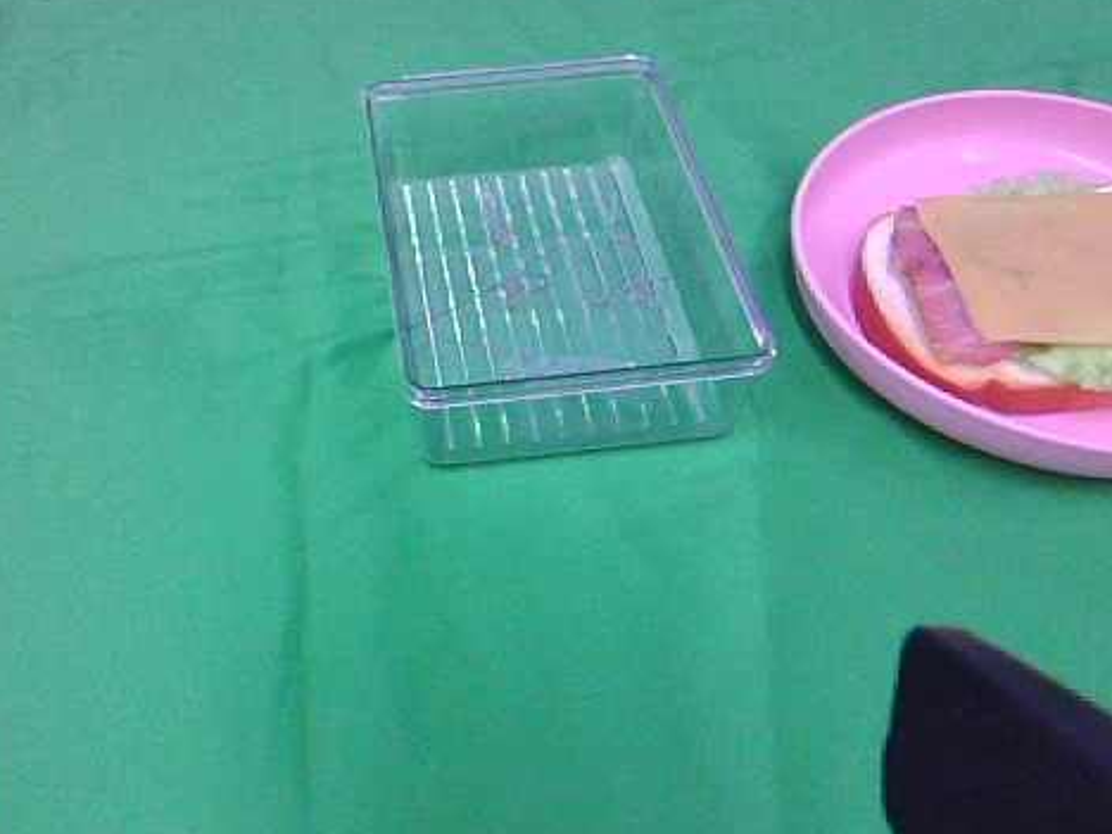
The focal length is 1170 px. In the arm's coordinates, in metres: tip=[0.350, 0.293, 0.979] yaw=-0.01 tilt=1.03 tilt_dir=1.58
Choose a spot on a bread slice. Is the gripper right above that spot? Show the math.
Bread slice: pixel (1008, 388)
Where the gripper would land: below the picture
Offset right in the picture ~ 0.217 m
Offset up in the picture ~ 0.227 m
Picture right, in the arm's axes = (cos(yaw), sin(yaw)) = (cos(-0.01), sin(-0.01)) = (1.000, -0.010)
Picture up, in the arm's axes = (-sin(yaw), cos(yaw)) = (0.010, 1.000)
Move = offset right * picture right + offset up * picture up = 0.217 * (1.000, -0.010) + 0.227 * (0.010, 1.000) = (0.219, 0.225) m
New position = tip + move = (0.350, 0.293) + (0.219, 0.225) = (0.569, 0.518) m
Distance to move = sqrt(0.219**2 + 0.225**2) = 0.314 m
Lined up (within 0.02 m)? 0.314 >= 0.02, so no
